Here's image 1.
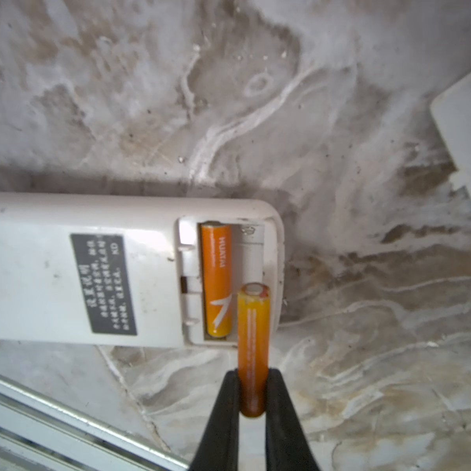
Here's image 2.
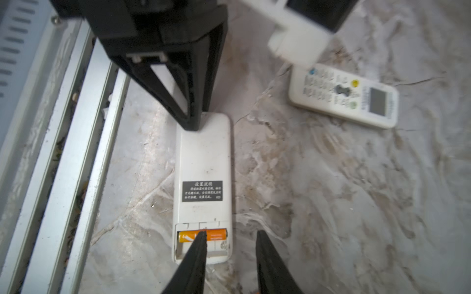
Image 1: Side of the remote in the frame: left.
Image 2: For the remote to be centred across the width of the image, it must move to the left.
